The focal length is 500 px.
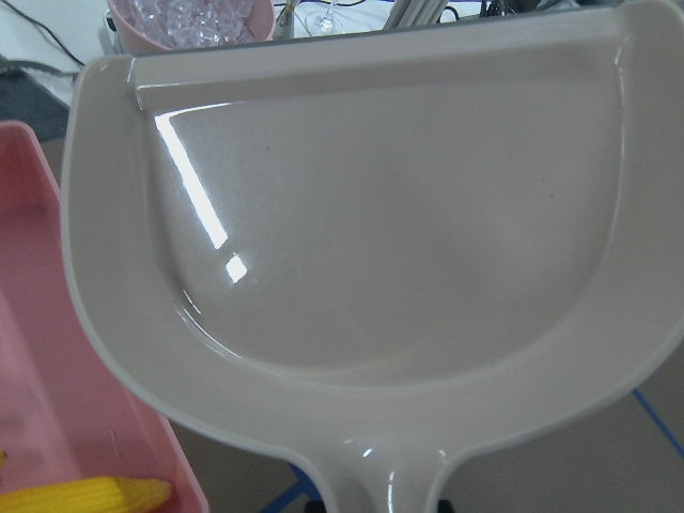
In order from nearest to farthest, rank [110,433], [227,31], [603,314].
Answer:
[603,314]
[110,433]
[227,31]

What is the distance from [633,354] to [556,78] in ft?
0.398

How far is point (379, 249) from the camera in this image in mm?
214

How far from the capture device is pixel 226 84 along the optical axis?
0.708 feet

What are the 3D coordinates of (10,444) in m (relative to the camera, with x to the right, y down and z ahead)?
(-0.248, 0.138, 0.369)

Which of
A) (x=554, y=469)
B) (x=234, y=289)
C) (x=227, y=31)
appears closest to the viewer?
(x=234, y=289)

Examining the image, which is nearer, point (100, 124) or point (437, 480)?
point (437, 480)

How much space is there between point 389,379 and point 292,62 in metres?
0.139

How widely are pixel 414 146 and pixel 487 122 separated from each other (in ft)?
0.110

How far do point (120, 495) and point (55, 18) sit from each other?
2.178 feet

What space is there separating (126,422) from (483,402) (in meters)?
0.331

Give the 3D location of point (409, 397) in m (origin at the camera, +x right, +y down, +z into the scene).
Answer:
(0.024, 0.050, 0.180)

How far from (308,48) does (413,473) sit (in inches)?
6.73

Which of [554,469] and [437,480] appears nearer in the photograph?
[437,480]

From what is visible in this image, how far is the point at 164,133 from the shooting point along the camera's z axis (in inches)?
8.56

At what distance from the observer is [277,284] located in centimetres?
20.9

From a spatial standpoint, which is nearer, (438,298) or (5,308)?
(438,298)

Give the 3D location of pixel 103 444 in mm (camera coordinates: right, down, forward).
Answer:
(-188, 145, 390)

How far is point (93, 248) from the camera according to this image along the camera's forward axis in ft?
0.610

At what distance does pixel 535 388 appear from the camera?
170mm

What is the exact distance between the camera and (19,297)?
0.412 meters

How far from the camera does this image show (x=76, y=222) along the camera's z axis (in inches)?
7.21

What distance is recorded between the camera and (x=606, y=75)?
0.696 feet
